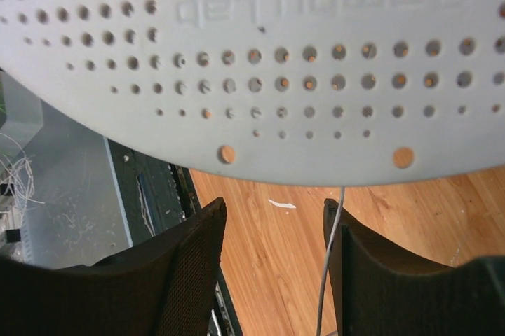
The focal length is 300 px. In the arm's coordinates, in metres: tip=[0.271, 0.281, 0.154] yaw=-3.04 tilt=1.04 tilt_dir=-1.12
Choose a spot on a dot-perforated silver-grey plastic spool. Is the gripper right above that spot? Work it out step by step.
Dot-perforated silver-grey plastic spool: pixel (332, 92)
Where the gripper would land: (360, 199)
Gap right in the picture ≈ 0.064 m, ignoring height (the point only appears left of the landing spot because of the viewpoint)
Gap up in the picture ≈ 0.023 m
Picture right, in the arm's axes = (cos(yaw), sin(yaw)) = (cos(-3.04), sin(-3.04)) = (-0.995, -0.101)
Picture up, in the arm's axes = (-sin(yaw), cos(yaw)) = (0.101, -0.995)
Move = gap right × picture right + gap up × picture up = 0.064 × (-0.995, -0.101) + 0.023 × (0.101, -0.995) = (-0.061, -0.029) m
Goal = tip + move = (0.271, 0.281) + (-0.061, -0.029) = (0.210, 0.252) m
Distance to move = √((-0.061)² + (-0.029)²) = 0.068 m
Lined up (within 0.02 m)? 0.068 ≥ 0.02, so no
